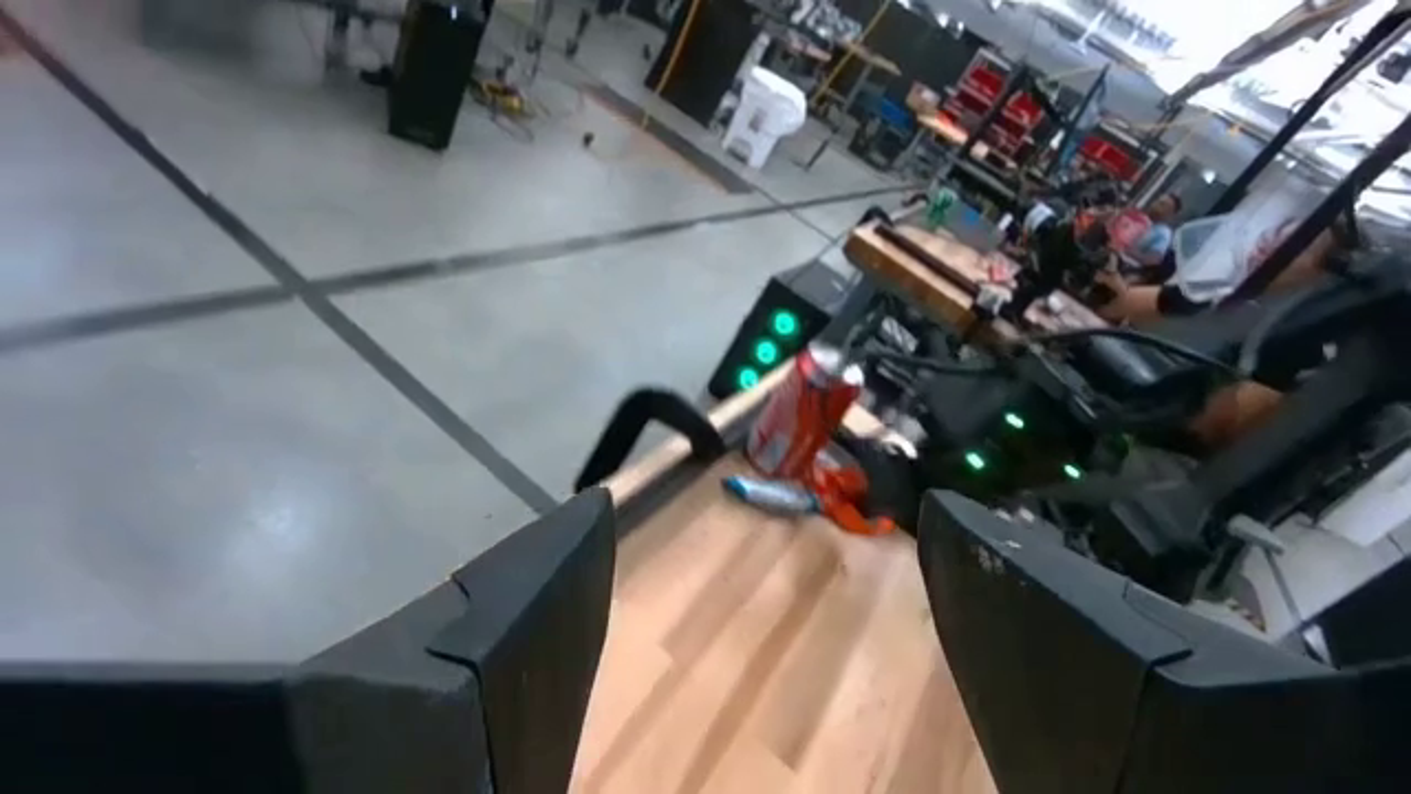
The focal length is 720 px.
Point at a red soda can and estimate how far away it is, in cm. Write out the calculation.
Pixel: (810, 400)
Edge pixels: (771, 393), (833, 432)
Apparent size = √((833 - 771)² + (432 - 393)²) = 73 px
Physical size ≈ 6.6 cm
Distance from the camera = focal length × physical size / apparent size = 720 × 6.6 / 73 = 65.1 cm
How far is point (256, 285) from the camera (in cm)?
187.5
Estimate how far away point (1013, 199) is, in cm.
253.8
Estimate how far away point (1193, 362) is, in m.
0.470
